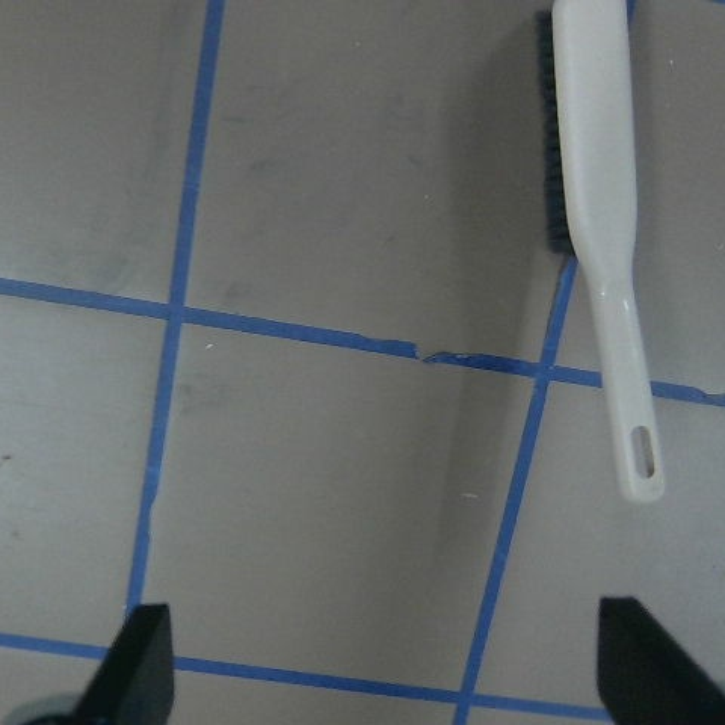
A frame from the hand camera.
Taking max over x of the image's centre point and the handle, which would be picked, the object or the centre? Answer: The object.
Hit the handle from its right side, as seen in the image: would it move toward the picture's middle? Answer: Yes.
